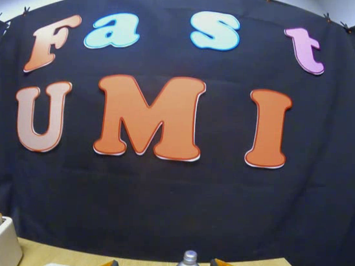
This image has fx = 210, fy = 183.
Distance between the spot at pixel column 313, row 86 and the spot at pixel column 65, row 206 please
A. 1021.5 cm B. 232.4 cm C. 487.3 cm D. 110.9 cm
D
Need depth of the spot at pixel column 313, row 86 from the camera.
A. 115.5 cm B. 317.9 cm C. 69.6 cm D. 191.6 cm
C
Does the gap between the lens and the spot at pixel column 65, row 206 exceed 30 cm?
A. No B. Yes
B
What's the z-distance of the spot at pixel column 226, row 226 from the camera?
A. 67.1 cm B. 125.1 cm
A
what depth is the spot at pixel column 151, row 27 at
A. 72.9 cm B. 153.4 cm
A
